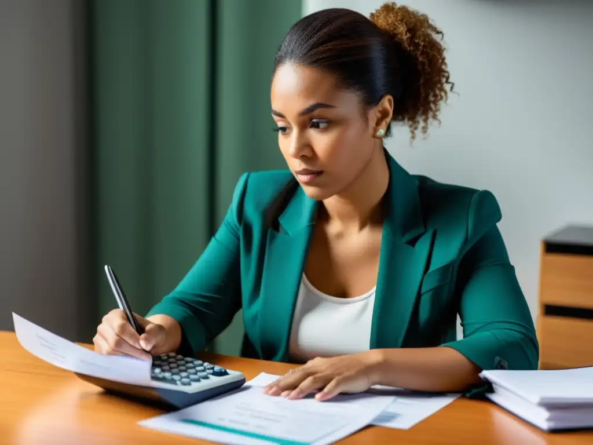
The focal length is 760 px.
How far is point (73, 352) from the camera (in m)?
1.121
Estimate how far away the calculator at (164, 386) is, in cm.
112.3
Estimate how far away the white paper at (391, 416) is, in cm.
111.7
